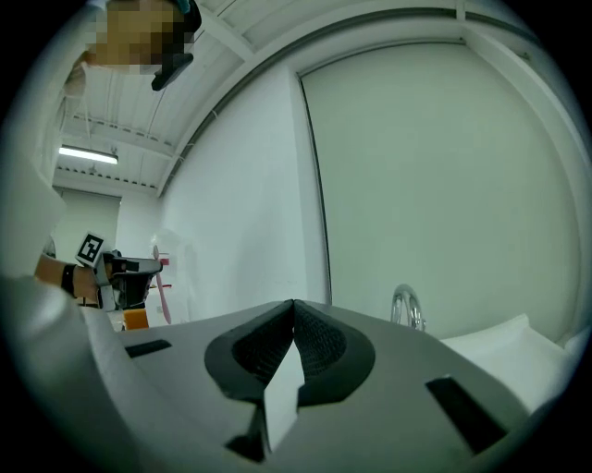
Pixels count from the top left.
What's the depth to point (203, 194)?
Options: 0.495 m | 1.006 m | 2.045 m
1.006 m
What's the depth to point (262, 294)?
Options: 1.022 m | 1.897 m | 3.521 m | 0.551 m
0.551 m
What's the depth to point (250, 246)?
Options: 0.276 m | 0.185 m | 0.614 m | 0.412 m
0.614 m
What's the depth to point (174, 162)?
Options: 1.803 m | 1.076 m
1.803 m
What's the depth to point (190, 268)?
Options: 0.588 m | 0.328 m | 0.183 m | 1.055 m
1.055 m
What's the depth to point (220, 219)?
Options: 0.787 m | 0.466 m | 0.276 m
0.787 m
